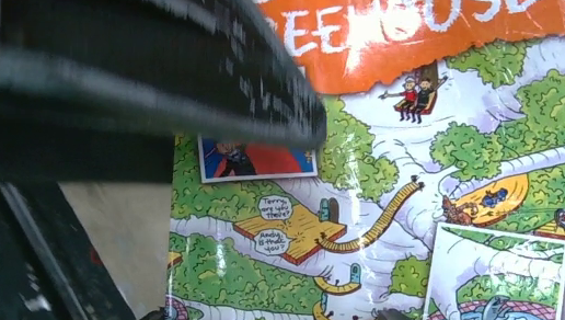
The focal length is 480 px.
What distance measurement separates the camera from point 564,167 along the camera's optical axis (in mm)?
136

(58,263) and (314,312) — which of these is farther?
(58,263)

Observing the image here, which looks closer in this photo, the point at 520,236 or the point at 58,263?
the point at 520,236

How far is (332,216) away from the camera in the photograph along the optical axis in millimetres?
145

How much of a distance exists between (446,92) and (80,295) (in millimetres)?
164

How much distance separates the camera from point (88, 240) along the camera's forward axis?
0.660ft

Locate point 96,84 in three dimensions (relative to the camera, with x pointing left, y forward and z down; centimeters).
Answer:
(3.2, 8.3, -1.3)

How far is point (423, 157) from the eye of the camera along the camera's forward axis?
0.478 ft

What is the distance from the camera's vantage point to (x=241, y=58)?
10.6 centimetres

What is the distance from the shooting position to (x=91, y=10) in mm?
86

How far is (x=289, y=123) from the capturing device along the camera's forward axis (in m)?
0.114

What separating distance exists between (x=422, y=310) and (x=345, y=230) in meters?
0.032

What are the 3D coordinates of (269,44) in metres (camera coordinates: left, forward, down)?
(0.003, 0.113, -0.027)

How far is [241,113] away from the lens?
10.4 centimetres

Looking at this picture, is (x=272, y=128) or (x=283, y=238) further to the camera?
(x=283, y=238)

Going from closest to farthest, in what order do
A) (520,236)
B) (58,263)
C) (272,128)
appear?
(272,128) < (520,236) < (58,263)

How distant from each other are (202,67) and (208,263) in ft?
0.219

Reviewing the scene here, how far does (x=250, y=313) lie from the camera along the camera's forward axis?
0.138m

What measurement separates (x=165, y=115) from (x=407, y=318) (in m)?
0.085

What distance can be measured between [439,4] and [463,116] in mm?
37

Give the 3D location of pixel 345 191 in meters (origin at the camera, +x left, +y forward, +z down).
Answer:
(-0.019, 0.147, 0.010)

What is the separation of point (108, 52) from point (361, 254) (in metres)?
0.092

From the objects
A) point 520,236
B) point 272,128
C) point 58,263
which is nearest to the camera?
point 272,128
